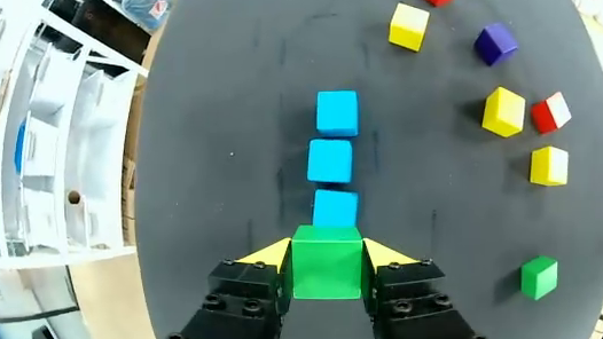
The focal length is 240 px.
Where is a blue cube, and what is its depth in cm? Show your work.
Location: (336, 117)
Edges: (316, 113), (357, 113)
Size in the image = 357 - 316 = 41 px
Real size: about 3.0 cm
Distance from the camera = focal length * real size / size in the image = 240 * 3.0 / 41 = 17.6 cm
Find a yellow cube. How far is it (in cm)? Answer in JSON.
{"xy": [502, 113], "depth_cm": 15.7}
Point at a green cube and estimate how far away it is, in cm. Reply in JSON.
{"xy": [327, 253], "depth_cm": 9.8}
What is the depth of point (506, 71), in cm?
18.9
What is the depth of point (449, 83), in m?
0.198
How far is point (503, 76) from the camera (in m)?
0.189
